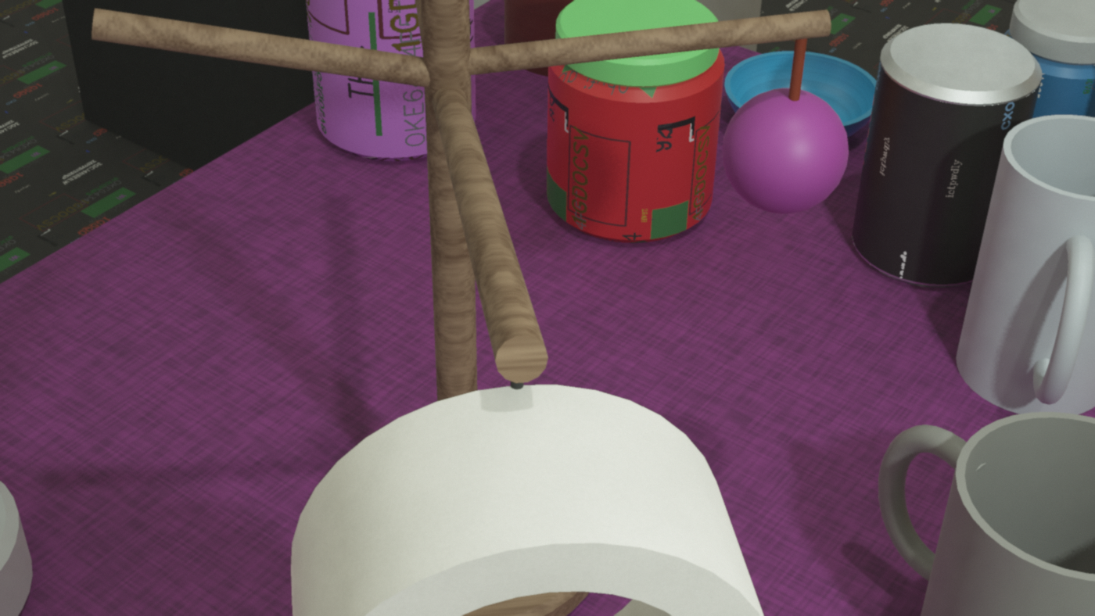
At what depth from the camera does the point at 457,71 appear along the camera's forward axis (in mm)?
487

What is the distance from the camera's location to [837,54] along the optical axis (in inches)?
112.84

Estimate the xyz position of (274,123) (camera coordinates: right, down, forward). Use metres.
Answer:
(-0.422, -0.287, 2.407)

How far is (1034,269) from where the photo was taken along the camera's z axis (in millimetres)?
647

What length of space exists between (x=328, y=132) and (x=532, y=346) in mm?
552

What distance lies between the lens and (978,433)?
0.53 m

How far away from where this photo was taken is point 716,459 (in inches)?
26.17

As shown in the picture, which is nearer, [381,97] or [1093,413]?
[1093,413]

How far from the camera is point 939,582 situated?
0.53 m

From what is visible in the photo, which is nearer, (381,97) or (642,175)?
(642,175)

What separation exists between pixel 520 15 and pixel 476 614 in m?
0.44

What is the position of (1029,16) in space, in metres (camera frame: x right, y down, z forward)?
(0.231, -0.140, 0.746)

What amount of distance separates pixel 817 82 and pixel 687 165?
172 millimetres

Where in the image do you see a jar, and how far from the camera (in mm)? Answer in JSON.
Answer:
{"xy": [633, 127], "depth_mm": 743}

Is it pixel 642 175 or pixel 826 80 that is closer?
pixel 642 175

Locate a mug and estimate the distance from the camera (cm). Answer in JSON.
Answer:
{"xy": [1019, 500], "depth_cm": 56.4}

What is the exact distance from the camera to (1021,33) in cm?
74.6

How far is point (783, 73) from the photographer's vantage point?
2.960 feet

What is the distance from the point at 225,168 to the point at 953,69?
385mm
